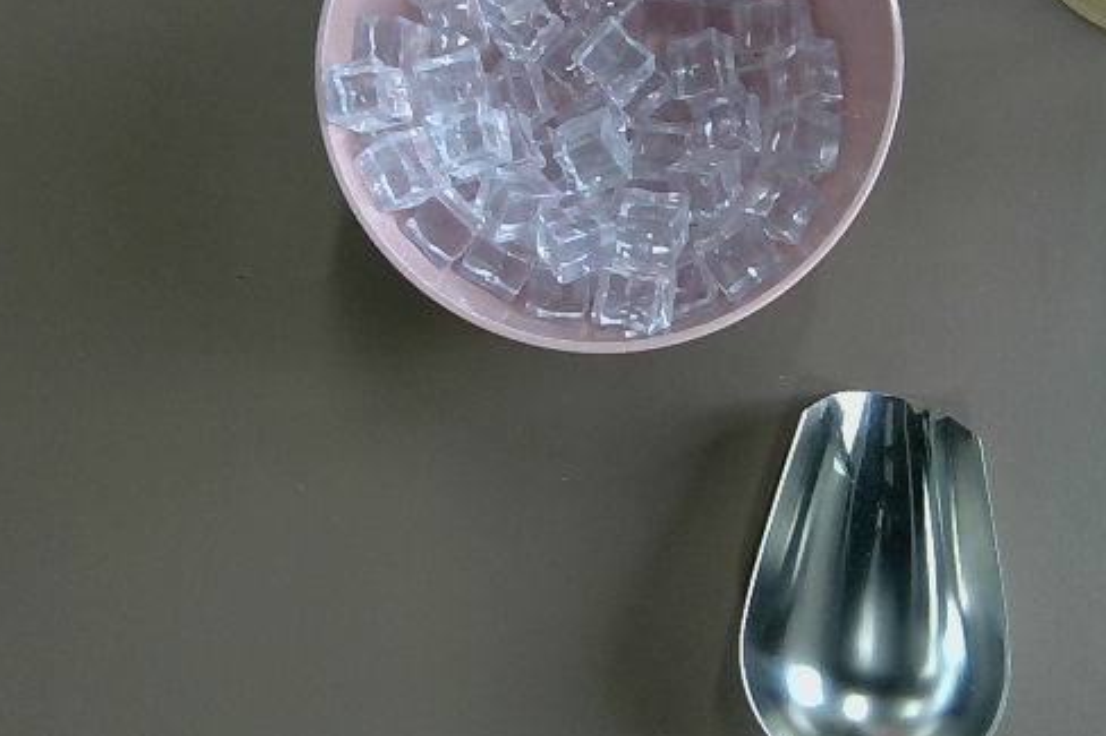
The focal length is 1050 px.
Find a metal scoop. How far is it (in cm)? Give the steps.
Position in the image: (875, 646)
Edge pixels: (742, 626), (1005, 626)
Apparent span = 1005 - 742 = 263 px
Physical span ≈ 9.7 cm
Distance from the camera = focal length · physical span / apparent span = 1050 · 9.7 / 263 = 38.7 cm
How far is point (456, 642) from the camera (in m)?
0.435
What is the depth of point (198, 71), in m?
0.466
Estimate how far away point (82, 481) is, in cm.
45.2
